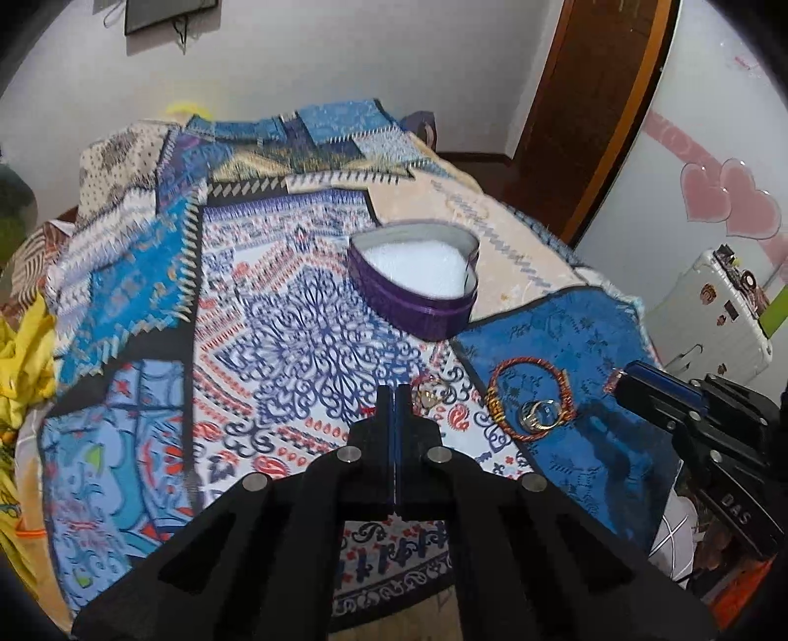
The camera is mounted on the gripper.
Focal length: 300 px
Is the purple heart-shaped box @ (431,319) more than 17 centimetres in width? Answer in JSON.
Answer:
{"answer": false}
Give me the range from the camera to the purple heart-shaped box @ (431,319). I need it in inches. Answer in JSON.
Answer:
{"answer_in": 7.3}
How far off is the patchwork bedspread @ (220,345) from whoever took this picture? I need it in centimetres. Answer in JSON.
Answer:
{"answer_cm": 16.6}
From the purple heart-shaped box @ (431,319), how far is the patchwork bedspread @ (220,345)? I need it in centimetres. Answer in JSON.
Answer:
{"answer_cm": 13.3}
